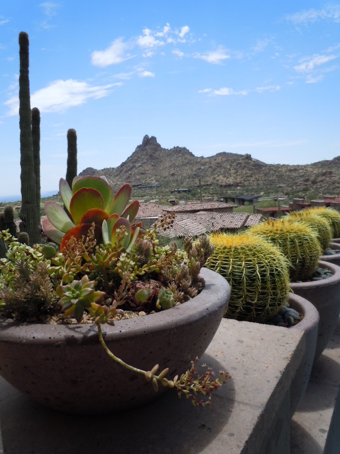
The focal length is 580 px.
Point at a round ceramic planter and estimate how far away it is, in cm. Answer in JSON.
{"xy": [310, 347], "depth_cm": 214.8}
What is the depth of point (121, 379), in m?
1.400
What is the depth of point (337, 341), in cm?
296.0
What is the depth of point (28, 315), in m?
1.443
